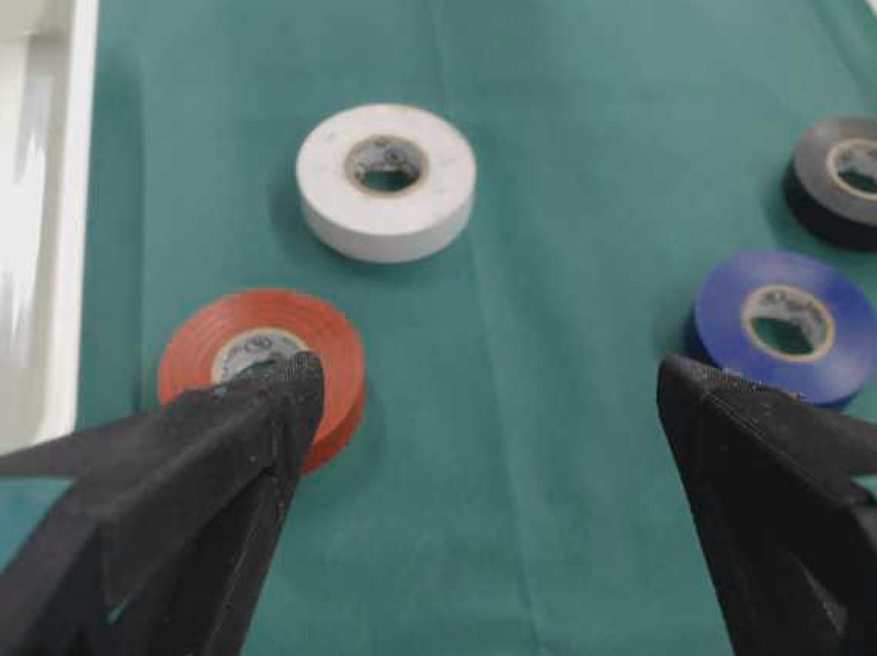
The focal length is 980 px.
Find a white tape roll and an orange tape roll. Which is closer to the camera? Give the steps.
White tape roll: pixel (386, 170), depth ≈ 44.1 cm
Orange tape roll: pixel (255, 327), depth ≈ 36.8 cm
Comparison: 36.8 < 44.1
Closer to the camera: orange tape roll
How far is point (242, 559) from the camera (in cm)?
13.3
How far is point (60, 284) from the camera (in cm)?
34.6
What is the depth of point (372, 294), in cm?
40.4
